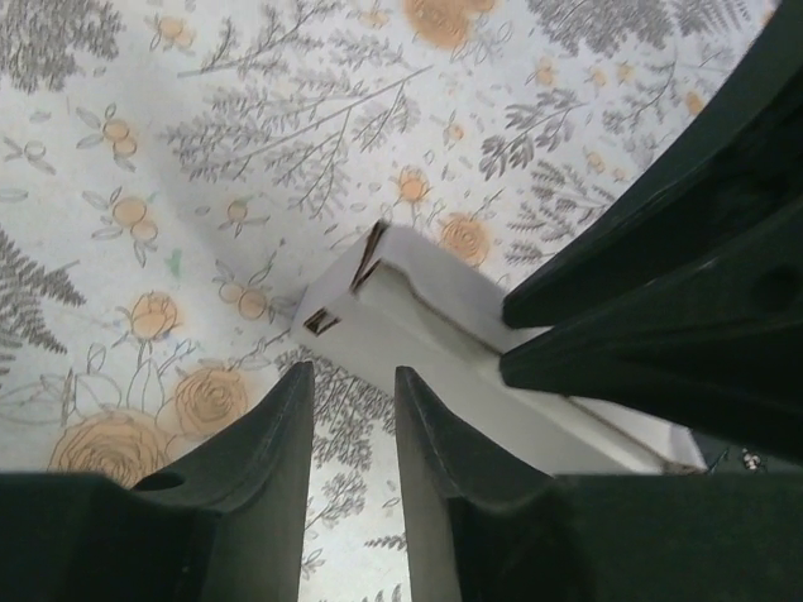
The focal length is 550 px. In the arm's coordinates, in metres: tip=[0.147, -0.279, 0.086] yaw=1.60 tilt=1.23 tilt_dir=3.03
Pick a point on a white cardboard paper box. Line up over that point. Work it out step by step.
White cardboard paper box: pixel (397, 309)
Spot straight below the gripper: (284, 414)
Offset right in the image: about 0.012 m
Offset up in the image: about 0.021 m
Image right, in the arm's axes = (cos(yaw), sin(yaw)) = (cos(1.60), sin(1.60)) = (-0.029, 1.000)
Image up, in the arm's axes = (-sin(yaw), cos(yaw)) = (-1.000, -0.029)
Move = offset right * image right + offset up * image up = 0.012 * (-0.029, 1.000) + 0.021 * (-1.000, -0.029) = (-0.021, 0.011) m
New position = tip + move = (0.147, -0.279) + (-0.021, 0.011) = (0.126, -0.268) m
Distance to move = sqrt((-0.021)^2 + 0.011^2) = 0.024 m
Lined up before moving (within 0.02 m)? 0.024 >= 0.02, so no
